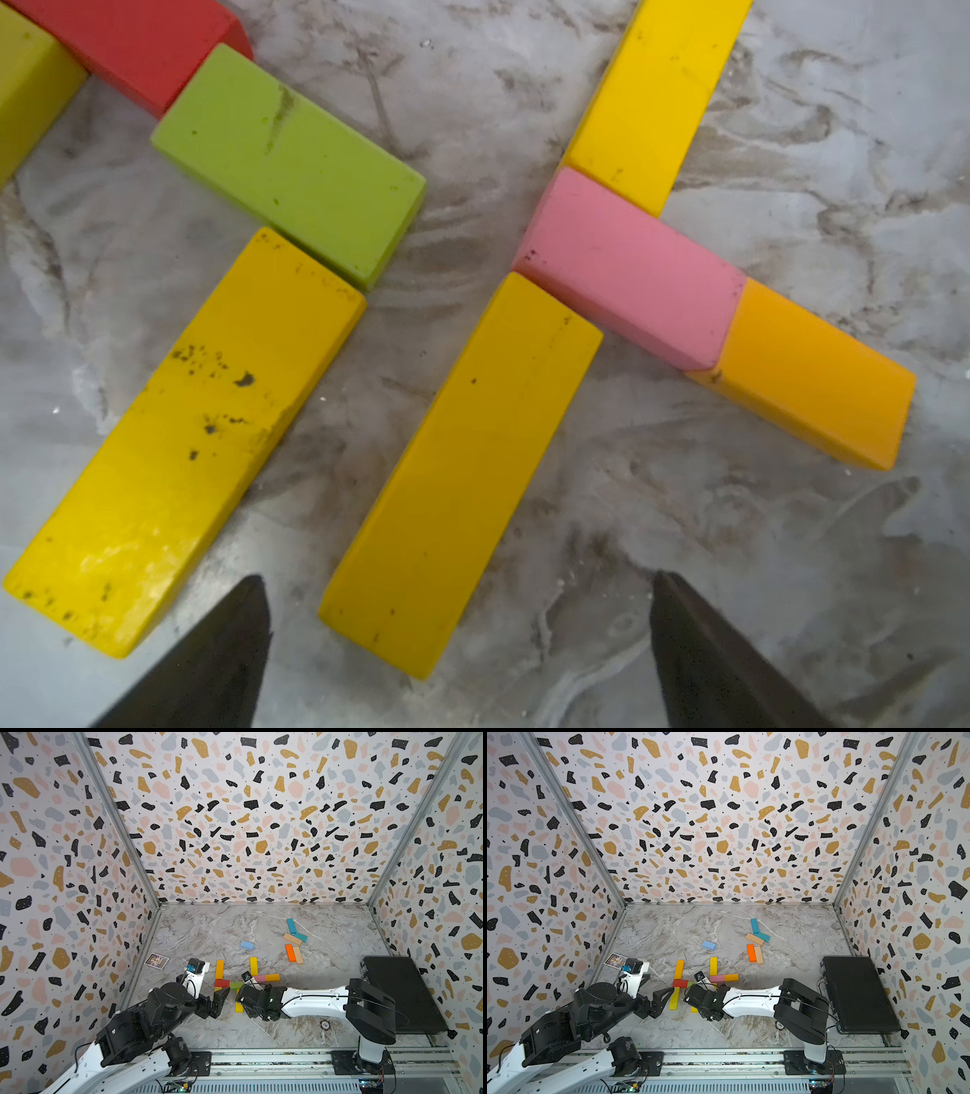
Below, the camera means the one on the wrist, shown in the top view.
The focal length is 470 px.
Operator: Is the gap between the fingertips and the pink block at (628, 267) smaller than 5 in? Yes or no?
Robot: Yes
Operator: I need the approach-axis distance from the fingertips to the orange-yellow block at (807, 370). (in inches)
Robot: It's 2 in.
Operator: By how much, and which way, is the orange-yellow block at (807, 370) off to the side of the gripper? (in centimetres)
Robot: Roughly 10 cm to the right.
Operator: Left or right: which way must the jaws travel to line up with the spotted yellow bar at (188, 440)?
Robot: Looks like left.
